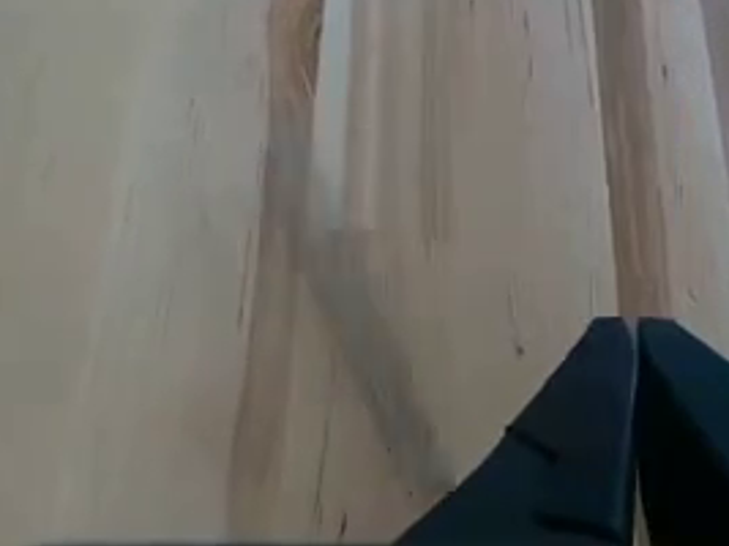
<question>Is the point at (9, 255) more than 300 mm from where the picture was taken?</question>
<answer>nope</answer>
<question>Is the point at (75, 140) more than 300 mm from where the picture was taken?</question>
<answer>nope</answer>
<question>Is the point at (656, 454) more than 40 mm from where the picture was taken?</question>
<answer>yep</answer>
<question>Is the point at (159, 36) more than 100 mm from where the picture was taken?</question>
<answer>yep</answer>
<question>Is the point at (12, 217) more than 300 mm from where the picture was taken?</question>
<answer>nope</answer>
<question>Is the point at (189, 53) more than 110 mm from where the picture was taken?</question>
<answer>yep</answer>
